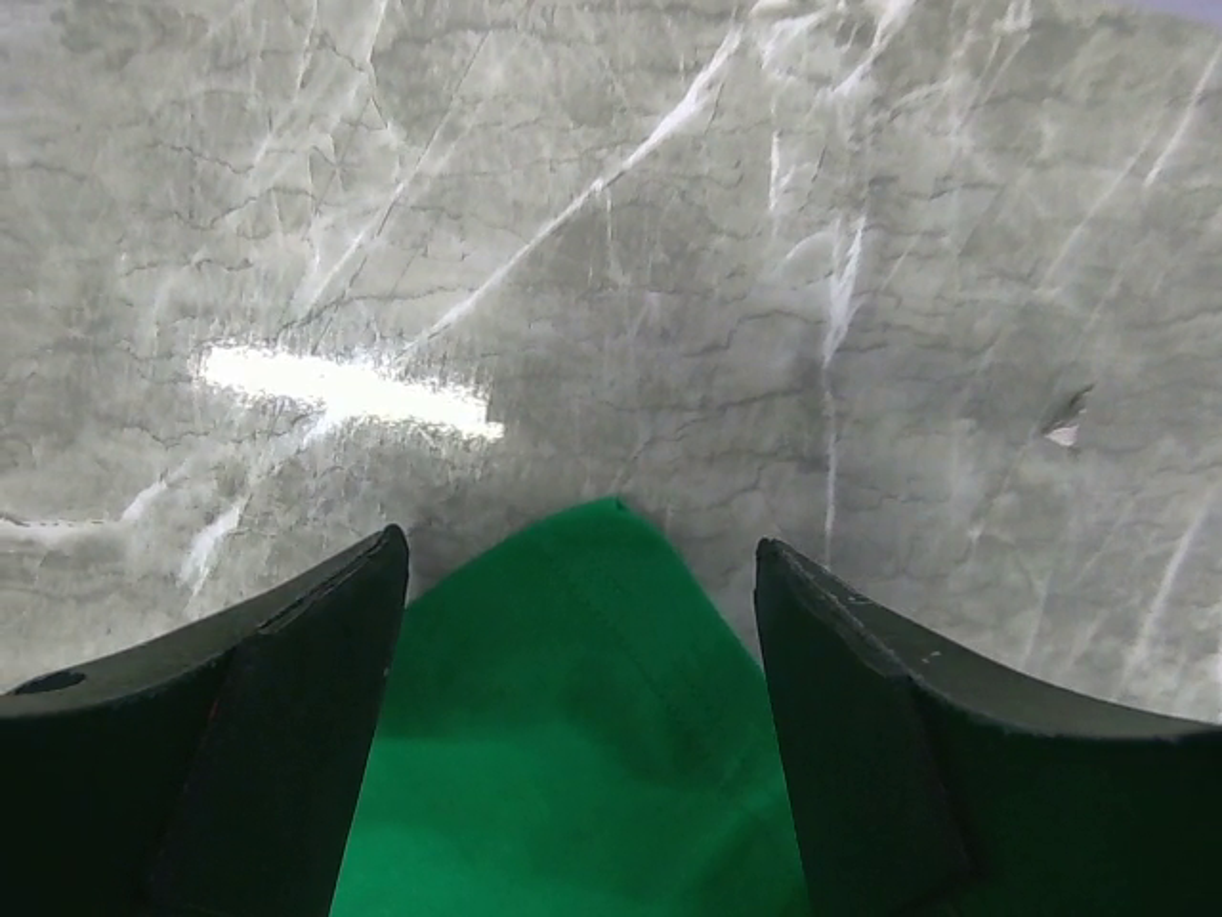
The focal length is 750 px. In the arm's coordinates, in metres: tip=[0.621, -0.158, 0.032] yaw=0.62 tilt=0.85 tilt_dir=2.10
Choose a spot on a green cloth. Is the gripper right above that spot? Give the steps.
Green cloth: at (575, 763)
Spot straight below the gripper: (575, 544)
Error right in the picture: about 0.000 m
Error up in the picture: about -0.049 m
Picture right, in the arm's axes = (cos(yaw), sin(yaw)) = (cos(0.62), sin(0.62)) = (0.814, 0.581)
Picture up, in the arm's axes = (-sin(yaw), cos(yaw)) = (-0.581, 0.814)
Move = error right * picture right + error up * picture up = 0.000 * (0.814, 0.581) + (-0.049) * (-0.581, 0.814) = (0.028, -0.040) m
Goal = tip + move = (0.621, -0.158) + (0.028, -0.040) = (0.649, -0.198) m
Length of the move = sqrt(0.028^2 + (-0.040)^2) = 0.049 m
Lined up (within 0.02 m)? 0.049 >= 0.02, so no
